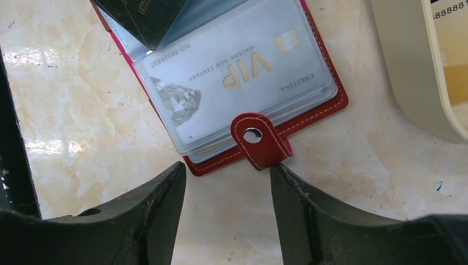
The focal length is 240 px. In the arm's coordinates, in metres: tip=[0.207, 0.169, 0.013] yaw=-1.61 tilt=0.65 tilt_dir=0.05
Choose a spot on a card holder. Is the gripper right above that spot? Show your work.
Card holder: pixel (317, 115)
Spot straight below the gripper: (227, 167)
Offset right in the picture ≈ 0.051 m
Offset up in the picture ≈ 0.034 m
Picture right, in the arm's axes = (cos(yaw), sin(yaw)) = (cos(-1.61), sin(-1.61)) = (-0.039, -0.999)
Picture up, in the arm's axes = (-sin(yaw), cos(yaw)) = (0.999, -0.039)
Move = offset right * picture right + offset up * picture up = 0.051 * (-0.039, -0.999) + 0.034 * (0.999, -0.039) = (0.032, -0.052) m
Target = tip + move = (0.207, 0.169) + (0.032, -0.052) = (0.239, 0.117) m
Length of the move = sqrt(0.032^2 + (-0.052)^2) = 0.061 m
Lined up (within 0.02 m)? 0.061 >= 0.02, so no
